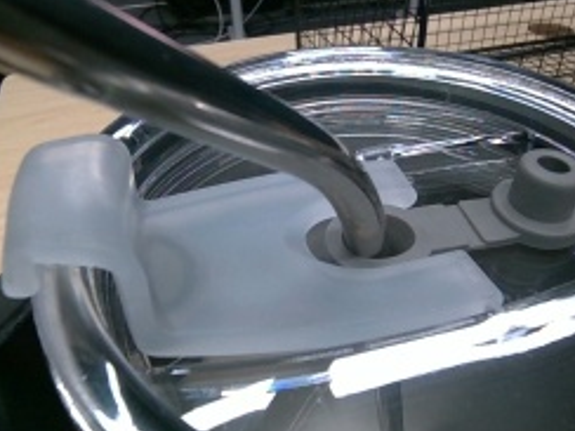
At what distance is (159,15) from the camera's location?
2.361 m

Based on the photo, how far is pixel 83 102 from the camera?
17.78 inches

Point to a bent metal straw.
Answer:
(121, 71)

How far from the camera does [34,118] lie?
433 millimetres

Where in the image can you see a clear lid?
(514, 382)

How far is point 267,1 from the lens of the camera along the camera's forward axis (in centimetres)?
232.3

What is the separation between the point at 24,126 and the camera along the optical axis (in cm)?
42.4

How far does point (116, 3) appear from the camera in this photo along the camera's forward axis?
7.596 ft
